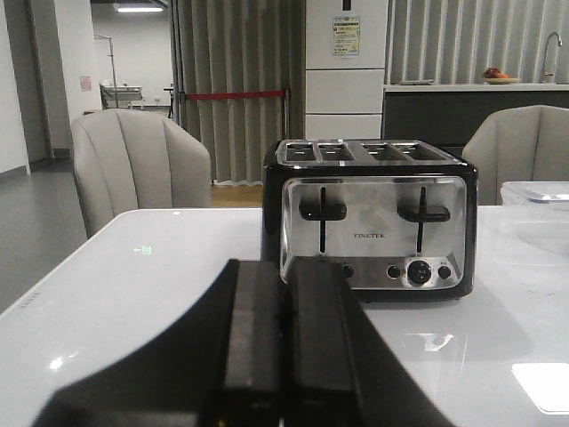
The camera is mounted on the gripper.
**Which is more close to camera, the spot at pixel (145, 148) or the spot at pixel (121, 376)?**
The spot at pixel (121, 376) is nearer the lens.

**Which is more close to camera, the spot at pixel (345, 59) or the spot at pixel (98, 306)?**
The spot at pixel (98, 306) is nearer the lens.

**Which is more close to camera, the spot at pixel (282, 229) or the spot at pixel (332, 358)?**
The spot at pixel (332, 358) is nearer the lens.

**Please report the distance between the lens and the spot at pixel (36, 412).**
The spot at pixel (36, 412) sits about 37.0 cm away.

